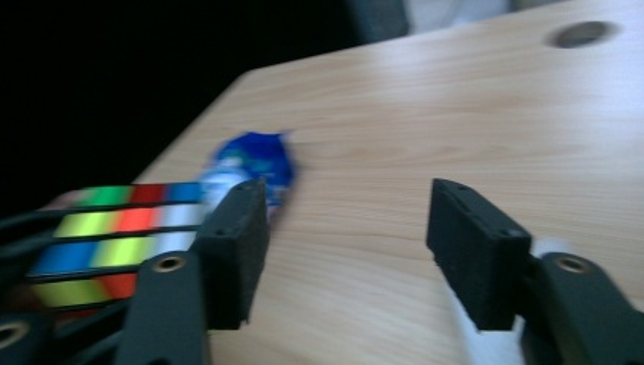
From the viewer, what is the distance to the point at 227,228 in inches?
2.94

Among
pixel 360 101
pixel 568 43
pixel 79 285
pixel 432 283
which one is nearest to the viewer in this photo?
pixel 79 285

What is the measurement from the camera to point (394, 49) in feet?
1.557

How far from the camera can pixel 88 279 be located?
128 millimetres

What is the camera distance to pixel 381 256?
0.237 metres

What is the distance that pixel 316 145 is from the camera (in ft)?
1.239

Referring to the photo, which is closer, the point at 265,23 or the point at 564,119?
the point at 564,119

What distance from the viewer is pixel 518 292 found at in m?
0.071

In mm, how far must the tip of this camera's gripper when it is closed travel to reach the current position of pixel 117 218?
111

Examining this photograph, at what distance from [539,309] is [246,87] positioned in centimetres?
62.6

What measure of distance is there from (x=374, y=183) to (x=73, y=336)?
25.3cm

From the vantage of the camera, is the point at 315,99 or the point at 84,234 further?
the point at 315,99

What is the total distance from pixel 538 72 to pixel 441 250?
0.299 metres

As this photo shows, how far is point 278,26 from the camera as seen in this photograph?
142.0cm

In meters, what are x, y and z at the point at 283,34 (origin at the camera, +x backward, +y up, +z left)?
(-1.438, 0.646, 0.164)

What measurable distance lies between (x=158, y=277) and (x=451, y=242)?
0.070 meters

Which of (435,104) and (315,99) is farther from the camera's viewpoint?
(315,99)

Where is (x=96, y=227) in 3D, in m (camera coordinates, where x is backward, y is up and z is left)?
(-0.147, -0.020, 0.100)

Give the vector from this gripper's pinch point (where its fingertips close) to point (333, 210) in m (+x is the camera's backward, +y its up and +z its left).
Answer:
(-0.179, -0.018, -0.002)

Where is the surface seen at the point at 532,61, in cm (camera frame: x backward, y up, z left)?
(-32.3, 11.9, -20.8)

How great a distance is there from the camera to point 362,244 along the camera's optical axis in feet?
0.829

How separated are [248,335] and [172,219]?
12.6 centimetres

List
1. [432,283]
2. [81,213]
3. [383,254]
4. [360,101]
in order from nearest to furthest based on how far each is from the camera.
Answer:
[81,213], [432,283], [383,254], [360,101]

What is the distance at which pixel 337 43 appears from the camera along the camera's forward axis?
144.8cm

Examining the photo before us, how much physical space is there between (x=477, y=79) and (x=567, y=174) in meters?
0.153

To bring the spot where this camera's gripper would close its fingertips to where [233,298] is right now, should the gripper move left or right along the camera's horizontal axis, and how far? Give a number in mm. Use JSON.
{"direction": "left", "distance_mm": 29}

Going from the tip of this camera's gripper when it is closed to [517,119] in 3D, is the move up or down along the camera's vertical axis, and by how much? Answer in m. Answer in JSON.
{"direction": "up", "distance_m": 0.059}
